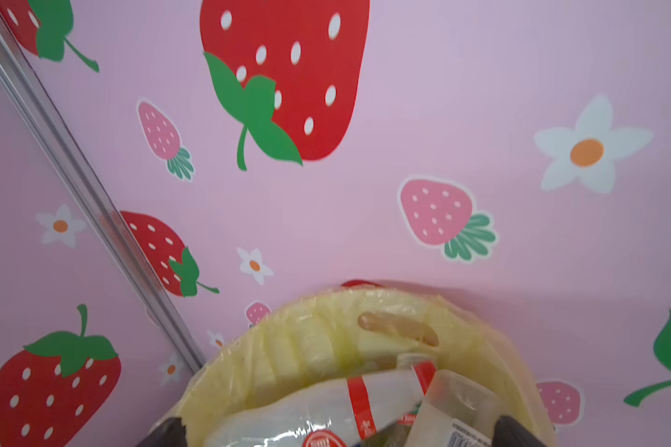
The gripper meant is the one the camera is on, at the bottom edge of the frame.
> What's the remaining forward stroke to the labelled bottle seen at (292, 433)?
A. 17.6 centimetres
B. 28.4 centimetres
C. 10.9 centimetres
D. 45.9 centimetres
C.
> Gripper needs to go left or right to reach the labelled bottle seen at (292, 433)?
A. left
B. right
A.
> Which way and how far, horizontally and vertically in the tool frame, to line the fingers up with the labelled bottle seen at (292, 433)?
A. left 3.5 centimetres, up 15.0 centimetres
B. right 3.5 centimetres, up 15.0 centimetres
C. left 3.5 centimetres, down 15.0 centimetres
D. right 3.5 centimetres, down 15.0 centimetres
C.
